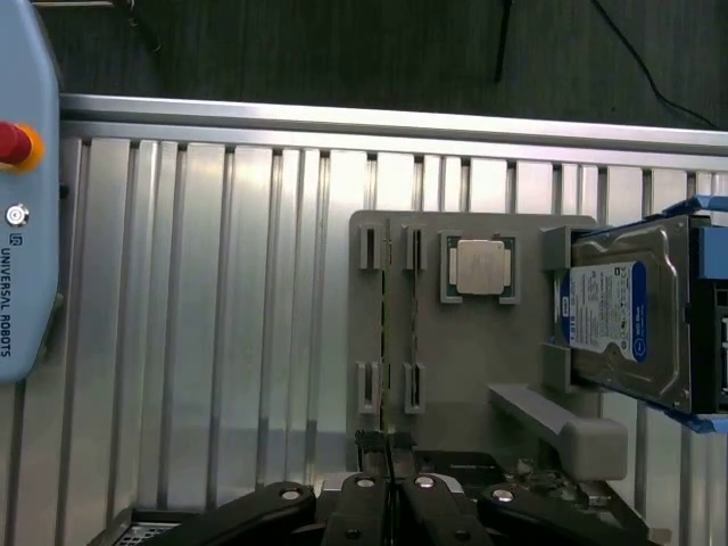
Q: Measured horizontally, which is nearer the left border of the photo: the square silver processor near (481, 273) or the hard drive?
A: the square silver processor
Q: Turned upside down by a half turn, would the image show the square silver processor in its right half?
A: no
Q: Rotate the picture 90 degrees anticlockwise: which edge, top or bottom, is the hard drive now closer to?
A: top
